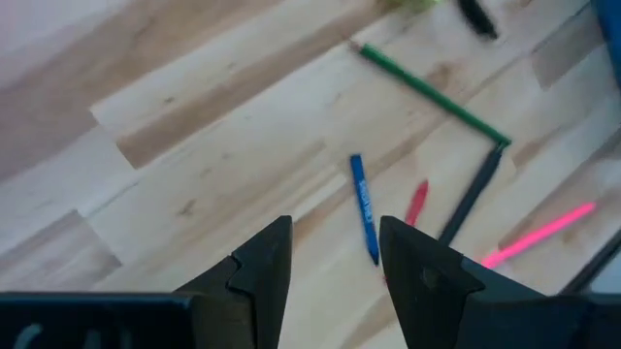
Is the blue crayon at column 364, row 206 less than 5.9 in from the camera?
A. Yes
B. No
B.
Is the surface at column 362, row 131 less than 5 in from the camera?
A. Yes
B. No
B.
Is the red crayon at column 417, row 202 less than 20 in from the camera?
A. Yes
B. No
A.
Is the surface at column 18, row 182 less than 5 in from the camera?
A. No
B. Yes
A.
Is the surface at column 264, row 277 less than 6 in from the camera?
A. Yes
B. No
A.
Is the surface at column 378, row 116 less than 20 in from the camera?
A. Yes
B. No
A.
